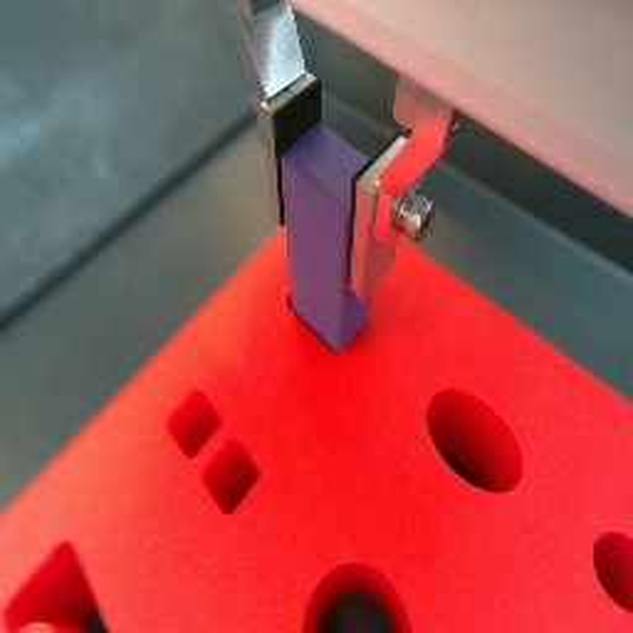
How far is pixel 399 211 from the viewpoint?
111 millimetres

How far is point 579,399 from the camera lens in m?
0.148

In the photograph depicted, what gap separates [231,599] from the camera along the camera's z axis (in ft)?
0.423

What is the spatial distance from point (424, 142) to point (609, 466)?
0.114m

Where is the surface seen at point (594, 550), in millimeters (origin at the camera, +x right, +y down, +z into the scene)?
(95, 58, 127)

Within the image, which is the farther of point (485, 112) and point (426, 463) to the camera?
point (426, 463)

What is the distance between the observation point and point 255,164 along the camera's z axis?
31.3 cm

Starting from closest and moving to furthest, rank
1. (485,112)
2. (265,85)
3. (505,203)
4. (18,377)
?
(485,112)
(265,85)
(18,377)
(505,203)

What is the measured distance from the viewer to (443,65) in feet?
0.243

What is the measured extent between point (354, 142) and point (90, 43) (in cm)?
20.9

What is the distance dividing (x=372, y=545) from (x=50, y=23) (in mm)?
337

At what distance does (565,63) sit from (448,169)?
241 millimetres

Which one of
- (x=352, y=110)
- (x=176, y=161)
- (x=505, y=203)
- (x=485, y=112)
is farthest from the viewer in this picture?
(x=352, y=110)

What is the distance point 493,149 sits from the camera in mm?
261

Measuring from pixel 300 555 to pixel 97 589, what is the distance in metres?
0.072

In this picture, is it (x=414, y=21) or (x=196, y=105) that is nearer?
(x=414, y=21)

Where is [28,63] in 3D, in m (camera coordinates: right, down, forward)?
(-0.200, -0.135, 0.272)

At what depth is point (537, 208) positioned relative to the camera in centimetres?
25.3

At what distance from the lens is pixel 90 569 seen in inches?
5.42

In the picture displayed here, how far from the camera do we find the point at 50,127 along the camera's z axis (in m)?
0.276

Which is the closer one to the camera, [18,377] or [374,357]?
[374,357]

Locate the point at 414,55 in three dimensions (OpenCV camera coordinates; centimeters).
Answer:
(2.1, -4.0, 7.8)

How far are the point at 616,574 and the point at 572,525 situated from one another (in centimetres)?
2.5
